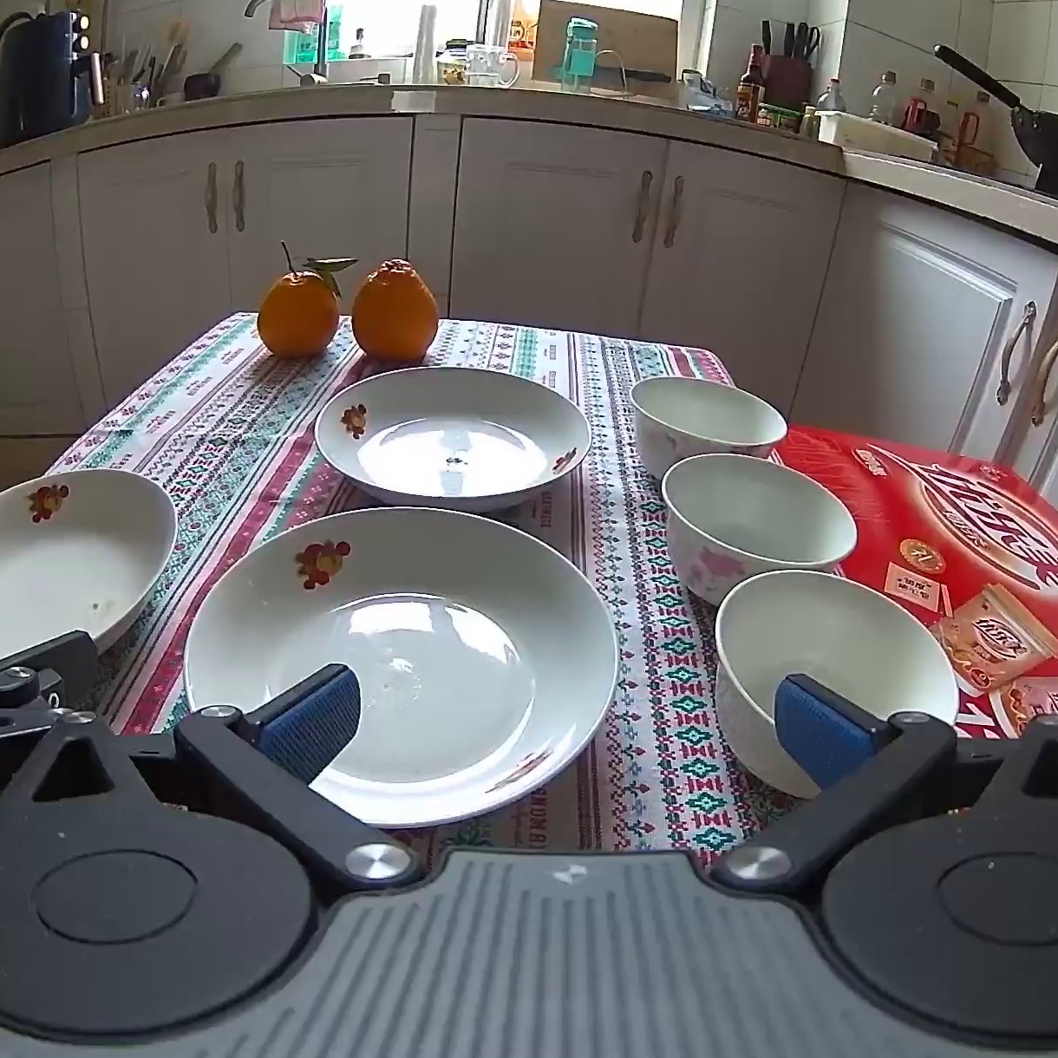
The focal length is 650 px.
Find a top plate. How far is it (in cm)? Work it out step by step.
Pixel: (453, 437)
Opposite edges: (316, 426), (587, 450)
Size in the image = sqrt((587 - 316)^2 + (450 - 426)^2) = 272 px
Actual size ≈ 18.1 cm
Depth = focal length * actual size / size in the image = 650 * 18.1 / 272 = 43.3 cm
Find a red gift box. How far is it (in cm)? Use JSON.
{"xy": [960, 538], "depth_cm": 46.5}
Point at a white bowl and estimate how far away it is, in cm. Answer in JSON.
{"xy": [743, 515], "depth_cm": 38.2}
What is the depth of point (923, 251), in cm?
87.2
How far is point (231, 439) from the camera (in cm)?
43.0
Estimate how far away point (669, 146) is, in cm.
105.1
